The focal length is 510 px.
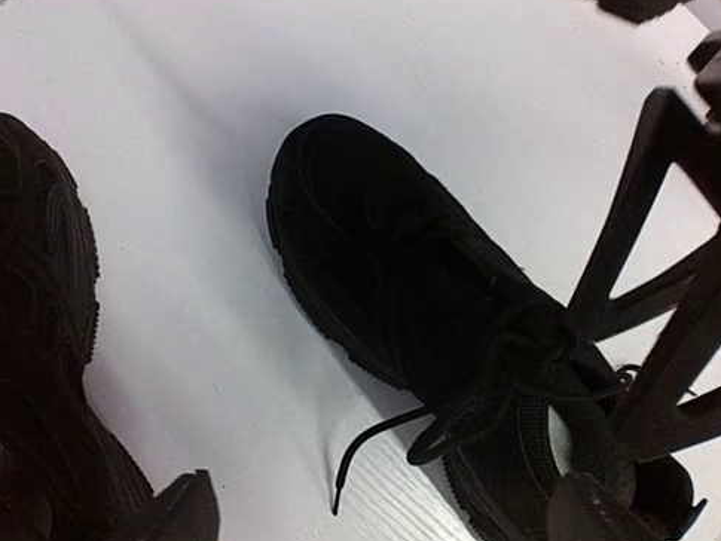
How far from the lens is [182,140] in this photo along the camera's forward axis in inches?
11.88

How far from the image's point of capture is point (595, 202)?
1.121 ft

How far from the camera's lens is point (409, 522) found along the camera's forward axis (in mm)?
253

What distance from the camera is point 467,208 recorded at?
320mm

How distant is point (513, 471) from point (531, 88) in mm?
295

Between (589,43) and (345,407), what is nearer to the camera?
(345,407)

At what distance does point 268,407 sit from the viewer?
0.26 metres

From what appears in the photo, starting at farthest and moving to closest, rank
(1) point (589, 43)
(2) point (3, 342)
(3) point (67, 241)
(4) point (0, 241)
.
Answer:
(1) point (589, 43) → (3) point (67, 241) → (4) point (0, 241) → (2) point (3, 342)

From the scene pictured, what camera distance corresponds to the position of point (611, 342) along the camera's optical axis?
0.31m

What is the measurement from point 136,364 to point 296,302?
0.317ft

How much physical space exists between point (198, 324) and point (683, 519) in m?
0.25

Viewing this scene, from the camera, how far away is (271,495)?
0.807 ft

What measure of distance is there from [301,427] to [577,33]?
1.334 feet

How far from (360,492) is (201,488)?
0.595 ft

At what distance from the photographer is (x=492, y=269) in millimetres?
211

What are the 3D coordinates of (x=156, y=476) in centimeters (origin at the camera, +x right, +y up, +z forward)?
(-10.8, -10.9, 23.9)

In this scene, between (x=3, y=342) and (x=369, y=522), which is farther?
(x=369, y=522)

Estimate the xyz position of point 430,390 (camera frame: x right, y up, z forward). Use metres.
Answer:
(0.030, -0.052, 0.213)

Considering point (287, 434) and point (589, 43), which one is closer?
point (287, 434)

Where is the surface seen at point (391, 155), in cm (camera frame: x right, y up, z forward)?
(1.5, 5.8, 24.9)

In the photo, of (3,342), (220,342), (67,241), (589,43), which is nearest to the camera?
(3,342)

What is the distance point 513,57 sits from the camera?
14.78 inches

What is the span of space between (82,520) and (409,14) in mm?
395
